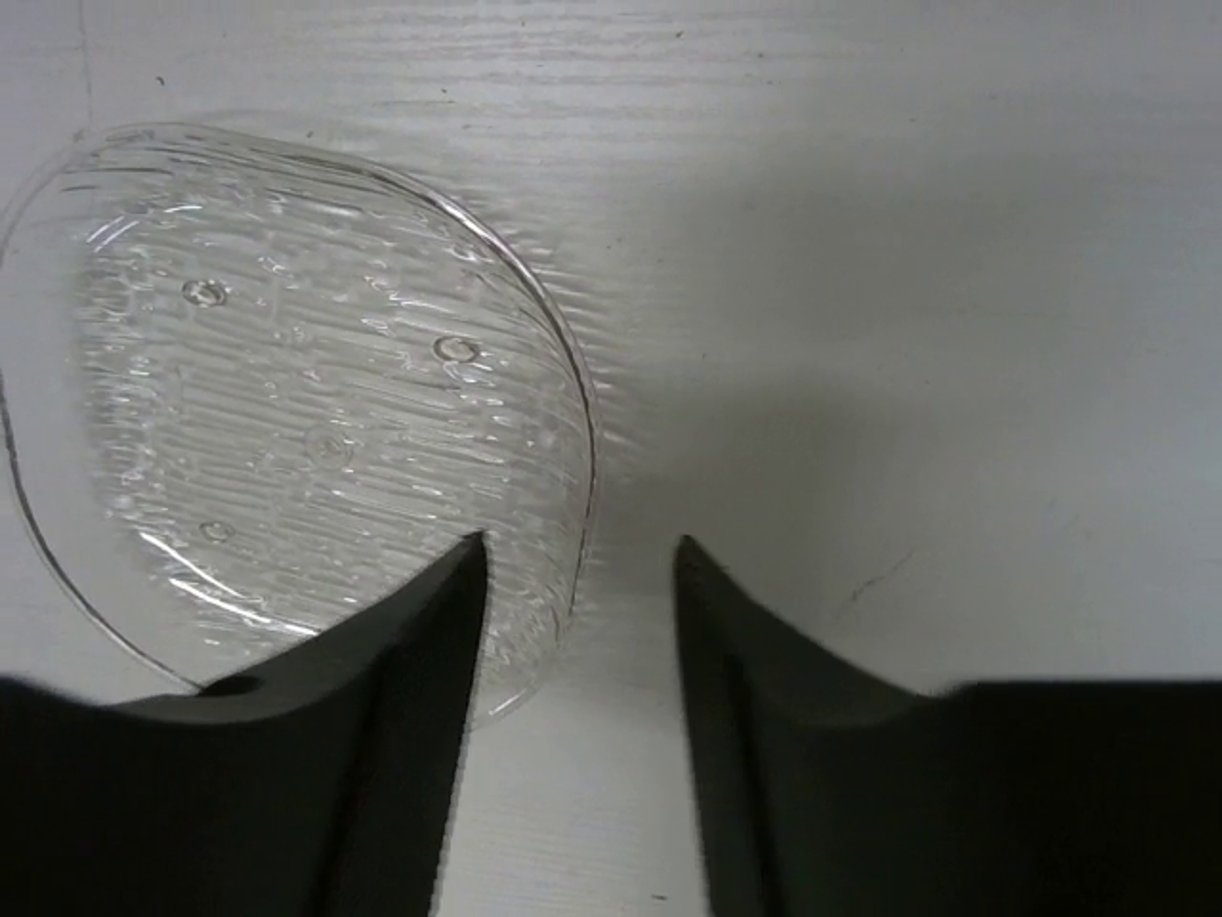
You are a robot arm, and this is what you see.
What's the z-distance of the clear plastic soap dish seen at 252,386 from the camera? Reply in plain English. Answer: Roughly 18.3 cm.
